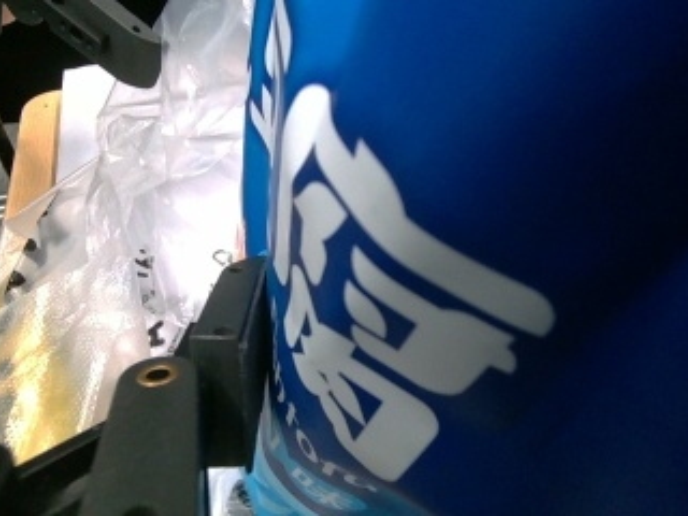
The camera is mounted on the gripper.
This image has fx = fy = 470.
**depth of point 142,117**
The estimated depth of point 142,117 from the camera is 244 mm.

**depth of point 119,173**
The estimated depth of point 119,173 from the camera is 228 mm.

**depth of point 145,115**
The estimated depth of point 145,115 from the camera is 244 mm.

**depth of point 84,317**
The estimated depth of point 84,317 from the camera is 177 mm.

